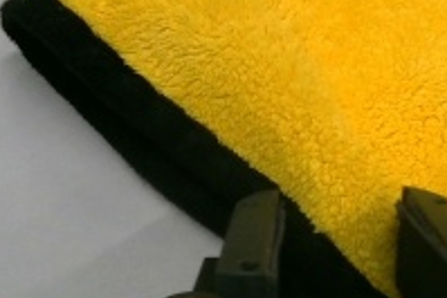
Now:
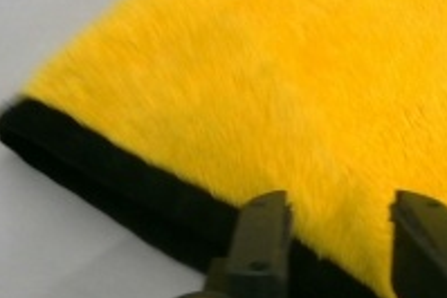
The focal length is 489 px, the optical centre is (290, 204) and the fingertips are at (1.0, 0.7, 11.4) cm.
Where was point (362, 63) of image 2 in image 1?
[415, 31]
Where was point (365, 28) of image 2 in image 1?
out of view
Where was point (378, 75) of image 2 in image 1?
[430, 46]
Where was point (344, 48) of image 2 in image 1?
[398, 11]
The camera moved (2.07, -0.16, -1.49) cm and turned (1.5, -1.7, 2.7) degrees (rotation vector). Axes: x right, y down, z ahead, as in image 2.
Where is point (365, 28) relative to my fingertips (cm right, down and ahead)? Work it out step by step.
Match in image 1: out of view, so can't triangulate
Depth by eye: about 16.1 cm
Right of the camera = (x - centre x) * depth / focal length = (365 - 290) * 16.1 / 489 = 2.5 cm
Down from the camera = (y - centre y) * depth / focal length = (28 - 204) * 16.1 / 489 = -5.8 cm
From the fingertips = (right, down, depth) - fingertips = (2.5, -5.8, 16.1) - (1.0, 0.7, 11.4) = (1.5, -6.5, 4.7) cm
Is that point where the fingertips would close? no
